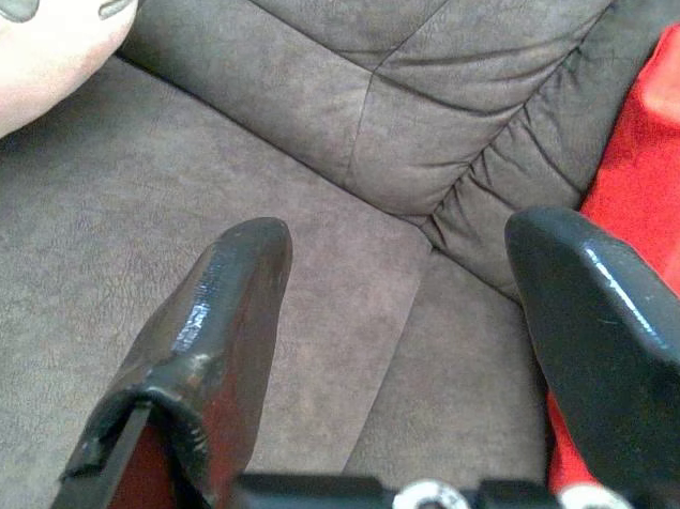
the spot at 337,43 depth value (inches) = 16.3
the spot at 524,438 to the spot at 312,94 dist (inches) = 15.4
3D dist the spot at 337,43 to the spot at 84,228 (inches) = 11.2
